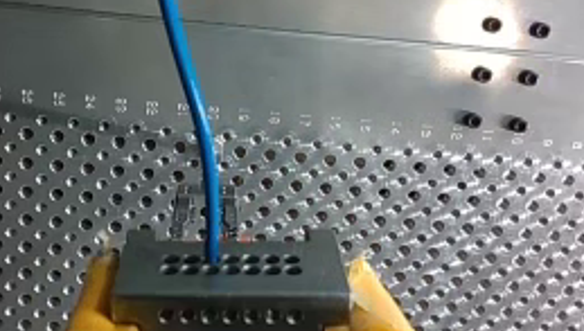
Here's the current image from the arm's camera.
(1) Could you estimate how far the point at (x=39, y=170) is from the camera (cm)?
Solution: 43.4 cm
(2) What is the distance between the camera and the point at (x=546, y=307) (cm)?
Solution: 50.3 cm
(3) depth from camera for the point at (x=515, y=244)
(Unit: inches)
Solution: 19.2 in
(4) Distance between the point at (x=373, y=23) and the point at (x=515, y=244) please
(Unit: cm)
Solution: 18.4 cm
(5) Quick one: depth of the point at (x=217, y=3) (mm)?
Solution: 419 mm
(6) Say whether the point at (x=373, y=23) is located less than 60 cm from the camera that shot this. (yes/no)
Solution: Yes
